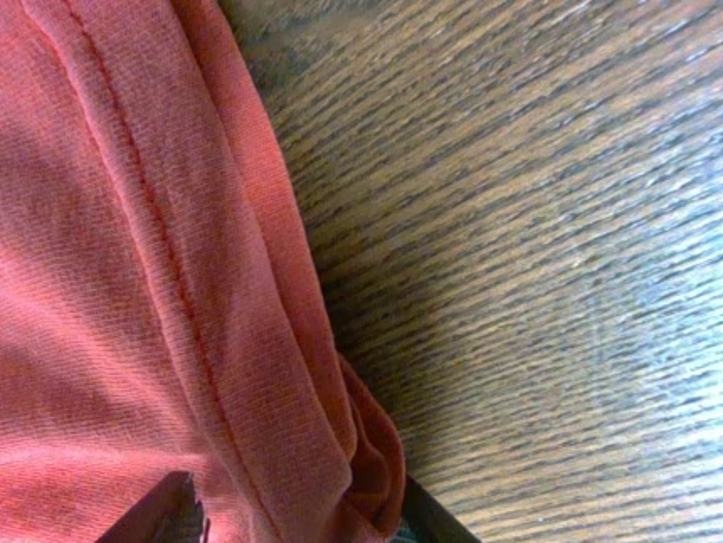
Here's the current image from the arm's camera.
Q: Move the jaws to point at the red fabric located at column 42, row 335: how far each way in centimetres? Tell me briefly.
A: About 4.3 centimeters left and 2.5 centimeters up.
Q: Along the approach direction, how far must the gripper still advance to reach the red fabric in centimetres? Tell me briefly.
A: Looks like 1.4 centimeters.
